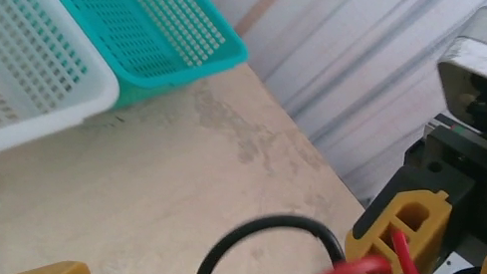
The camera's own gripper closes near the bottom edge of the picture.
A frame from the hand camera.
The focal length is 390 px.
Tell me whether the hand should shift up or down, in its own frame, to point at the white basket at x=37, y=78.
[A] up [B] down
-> [B] down
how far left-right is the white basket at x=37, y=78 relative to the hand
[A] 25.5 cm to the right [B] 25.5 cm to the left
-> [B] 25.5 cm to the left
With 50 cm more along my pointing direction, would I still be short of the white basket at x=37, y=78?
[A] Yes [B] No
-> [B] No
